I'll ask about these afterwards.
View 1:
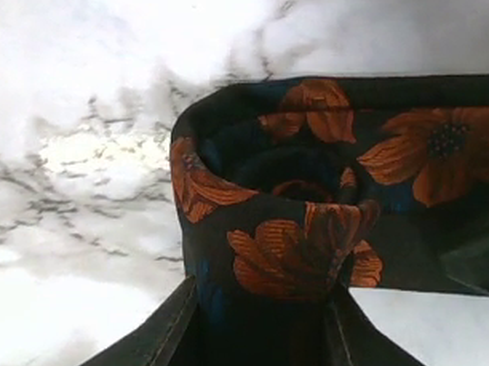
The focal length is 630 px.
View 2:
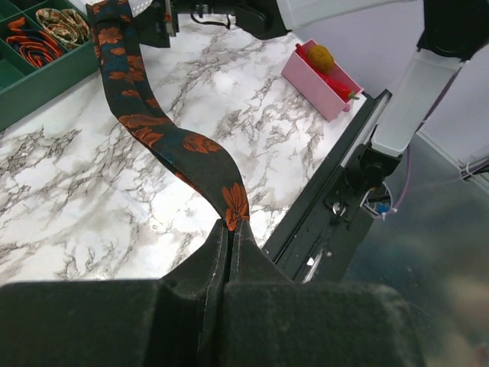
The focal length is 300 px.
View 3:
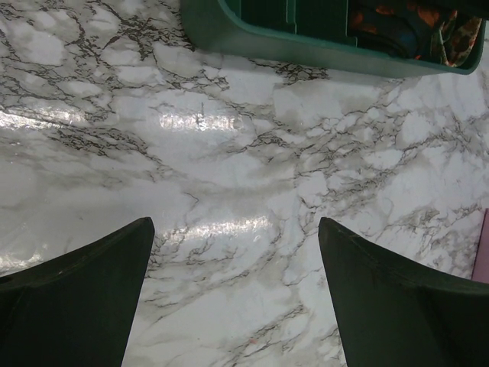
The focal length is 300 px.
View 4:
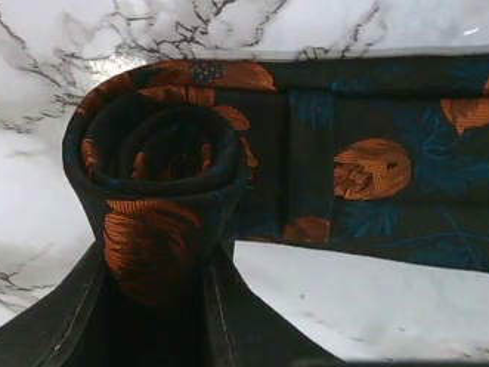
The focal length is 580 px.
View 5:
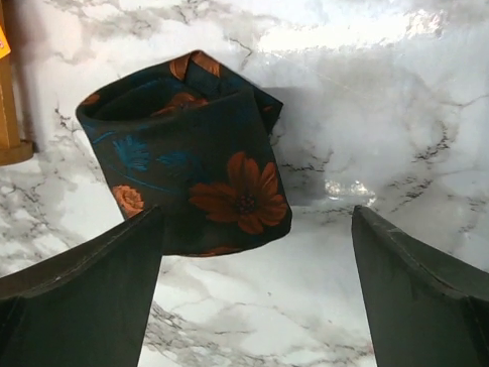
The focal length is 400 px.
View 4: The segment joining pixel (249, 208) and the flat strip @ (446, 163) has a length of 2.3 inches.
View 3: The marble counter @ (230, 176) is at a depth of 11.0 inches.
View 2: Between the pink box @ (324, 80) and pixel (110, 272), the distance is 22.4 inches.
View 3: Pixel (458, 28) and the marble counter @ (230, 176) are 10.5 inches apart.
